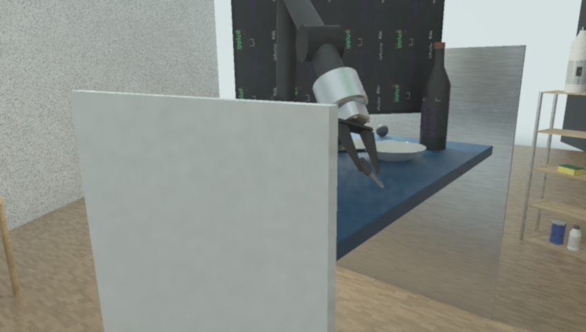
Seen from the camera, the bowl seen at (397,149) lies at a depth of 1110 mm.
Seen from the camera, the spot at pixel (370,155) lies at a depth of 574 mm.
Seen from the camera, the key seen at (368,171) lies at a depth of 542 mm.
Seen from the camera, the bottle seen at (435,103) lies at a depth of 1116 mm.
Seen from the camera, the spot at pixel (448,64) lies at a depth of 1478 mm.
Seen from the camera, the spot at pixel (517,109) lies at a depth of 1365 mm.
